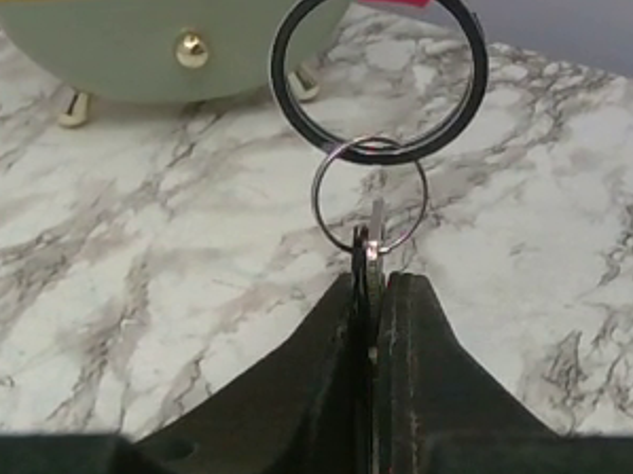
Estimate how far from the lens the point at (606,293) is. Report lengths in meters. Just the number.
0.423
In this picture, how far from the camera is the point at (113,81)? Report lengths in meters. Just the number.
0.520
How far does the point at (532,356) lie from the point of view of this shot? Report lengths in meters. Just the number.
0.389
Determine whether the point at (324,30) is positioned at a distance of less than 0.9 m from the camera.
Yes
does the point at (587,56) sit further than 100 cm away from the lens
No
